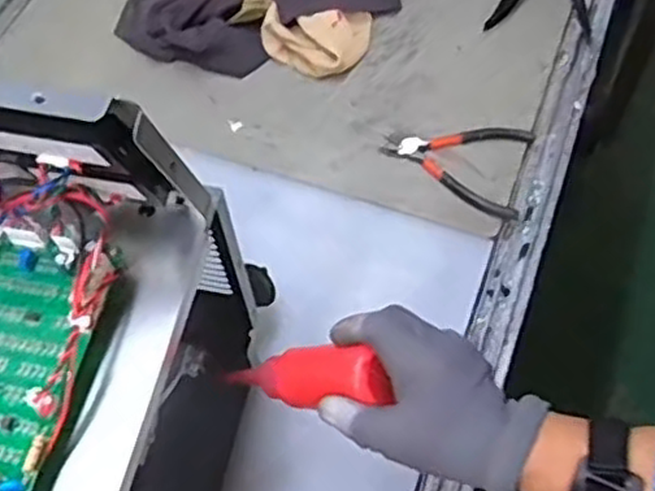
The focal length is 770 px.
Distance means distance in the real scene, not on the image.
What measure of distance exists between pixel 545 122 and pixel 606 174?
838 millimetres

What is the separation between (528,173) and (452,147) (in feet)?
0.263

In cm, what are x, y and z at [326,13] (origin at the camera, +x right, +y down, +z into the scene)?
(-0.1, -25.0, 83.1)

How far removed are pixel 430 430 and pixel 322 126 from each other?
1.368 feet

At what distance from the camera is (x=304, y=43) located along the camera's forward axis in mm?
829

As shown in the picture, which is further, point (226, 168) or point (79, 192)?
point (226, 168)

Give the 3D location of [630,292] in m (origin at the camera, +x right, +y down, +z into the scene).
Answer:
(0.621, 0.097, 1.576)

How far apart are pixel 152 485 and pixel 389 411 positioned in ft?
0.730

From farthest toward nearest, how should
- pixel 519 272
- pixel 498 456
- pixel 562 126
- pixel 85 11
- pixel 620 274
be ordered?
pixel 620 274 → pixel 85 11 → pixel 562 126 → pixel 519 272 → pixel 498 456

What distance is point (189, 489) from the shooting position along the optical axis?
0.603 m

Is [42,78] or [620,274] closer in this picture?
[42,78]

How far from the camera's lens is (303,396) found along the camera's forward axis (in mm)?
520

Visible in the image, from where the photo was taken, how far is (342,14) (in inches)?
32.99

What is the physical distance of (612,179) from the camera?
157.3 cm

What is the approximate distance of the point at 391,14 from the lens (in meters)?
0.868

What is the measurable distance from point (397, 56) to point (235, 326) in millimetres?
389

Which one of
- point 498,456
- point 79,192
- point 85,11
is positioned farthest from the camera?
point 85,11

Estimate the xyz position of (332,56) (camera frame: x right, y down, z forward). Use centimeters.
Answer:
(0.5, -20.1, 81.9)

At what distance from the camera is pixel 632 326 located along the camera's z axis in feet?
5.153

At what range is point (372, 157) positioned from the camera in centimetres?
78.2

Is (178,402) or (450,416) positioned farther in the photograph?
(178,402)

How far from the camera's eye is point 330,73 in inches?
32.59

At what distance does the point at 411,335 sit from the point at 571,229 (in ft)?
3.998
